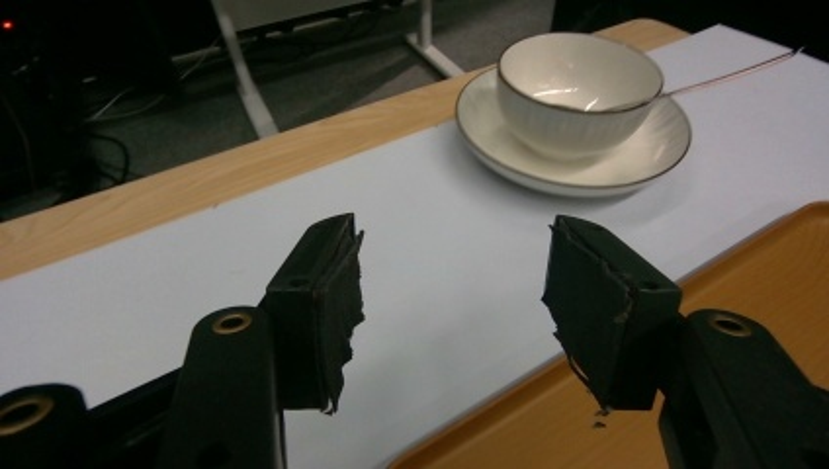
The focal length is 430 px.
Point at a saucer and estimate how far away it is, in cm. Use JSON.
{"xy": [628, 167], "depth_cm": 32.5}
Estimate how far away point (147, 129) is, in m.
1.533
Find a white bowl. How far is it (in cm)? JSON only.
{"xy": [579, 83], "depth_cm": 34.8}
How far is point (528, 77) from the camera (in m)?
0.342
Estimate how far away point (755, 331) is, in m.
0.067
